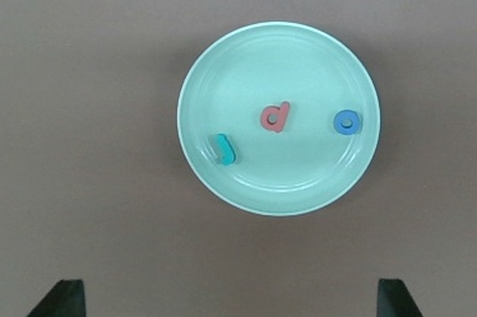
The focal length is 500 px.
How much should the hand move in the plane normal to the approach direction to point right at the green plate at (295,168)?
4.2 cm right, 3.5 cm down
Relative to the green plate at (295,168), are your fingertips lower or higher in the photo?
lower
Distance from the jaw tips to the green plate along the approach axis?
34.4 cm
